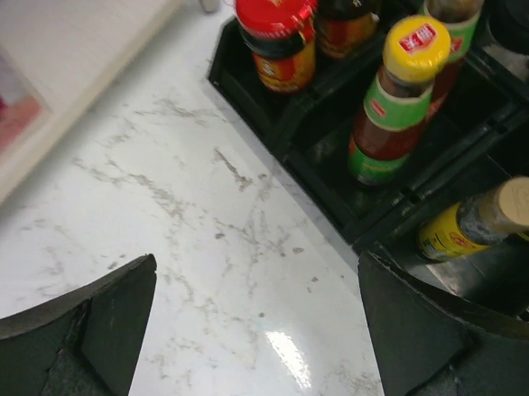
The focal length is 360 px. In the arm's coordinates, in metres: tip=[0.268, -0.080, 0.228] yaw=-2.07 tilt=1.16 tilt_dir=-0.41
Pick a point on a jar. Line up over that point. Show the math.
Jar: pixel (277, 27)
Spot straight below the gripper: (303, 292)
Offset right in the picture ≈ 0.000 m
Offset up in the picture ≈ 0.190 m
Picture right, in the arm's axes = (cos(yaw), sin(yaw)) = (cos(-2.07), sin(-2.07)) = (-0.479, -0.878)
Picture up, in the arm's axes = (-sin(yaw), cos(yaw)) = (0.878, -0.479)
Move = offset right × picture right + offset up × picture up = 0.000 × (-0.479, -0.878) + 0.190 × (0.878, -0.479) = (0.167, -0.091) m
New position = tip + move = (0.268, -0.080) + (0.167, -0.091) = (0.435, -0.171) m
Distance to move = √(0.167² + (-0.091)²) = 0.190 m
Lined up to begin with (within 0.02 m)? 0.190 ≥ 0.02, so no
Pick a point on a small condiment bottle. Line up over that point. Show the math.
Small condiment bottle: pixel (482, 220)
Spot straight below the gripper: (303, 292)
Offset right in the picture ≈ 0.122 m
Offset up in the picture ≈ 0.033 m
Picture right, in the arm's axes = (cos(yaw), sin(yaw)) = (cos(-2.07), sin(-2.07)) = (-0.479, -0.878)
Picture up, in the arm's axes = (-sin(yaw), cos(yaw)) = (0.878, -0.479)
Move = offset right × picture right + offset up × picture up = 0.122 × (-0.479, -0.878) + 0.033 × (0.878, -0.479) = (-0.029, -0.123) m
New position = tip + move = (0.268, -0.080) + (-0.029, -0.123) = (0.239, -0.203) m
Distance to move = √((-0.029)² + (-0.123)²) = 0.126 m
Lined up to begin with (within 0.02 m)? 0.126 ≥ 0.02, so no
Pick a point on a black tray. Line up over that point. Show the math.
Black tray: pixel (500, 277)
Spot straight below the gripper: (303, 292)
Offset right in the picture ≈ 0.182 m
Offset up in the picture ≈ 0.011 m
Picture right, in the arm's axes = (cos(yaw), sin(yaw)) = (cos(-2.07), sin(-2.07)) = (-0.479, -0.878)
Picture up, in the arm's axes = (-sin(yaw), cos(yaw)) = (0.878, -0.479)
Move = offset right × picture right + offset up × picture up = 0.182 × (-0.479, -0.878) + 0.011 × (0.878, -0.479) = (-0.078, -0.165) m
New position = tip + move = (0.268, -0.080) + (-0.078, -0.165) = (0.190, -0.245) m
Distance to move = √((-0.078)² + (-0.165)²) = 0.183 m
Lined up to begin with (within 0.02 m)? 0.183 ≥ 0.02, so no
